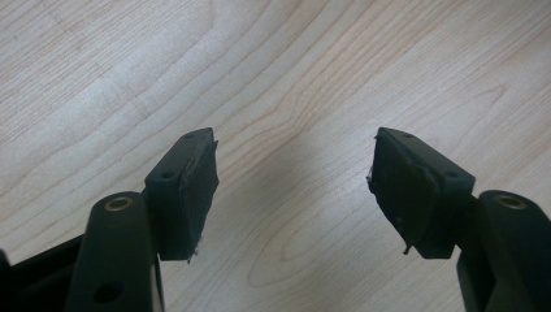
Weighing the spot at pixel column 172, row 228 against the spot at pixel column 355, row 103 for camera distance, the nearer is the spot at pixel column 172, row 228.
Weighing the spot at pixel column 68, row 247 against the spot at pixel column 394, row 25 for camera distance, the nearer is the spot at pixel column 68, row 247.
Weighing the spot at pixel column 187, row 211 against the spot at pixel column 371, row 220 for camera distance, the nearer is the spot at pixel column 187, row 211.
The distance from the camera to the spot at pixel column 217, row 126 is 14.6 centimeters.
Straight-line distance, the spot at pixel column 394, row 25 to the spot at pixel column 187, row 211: 14.4 centimeters.
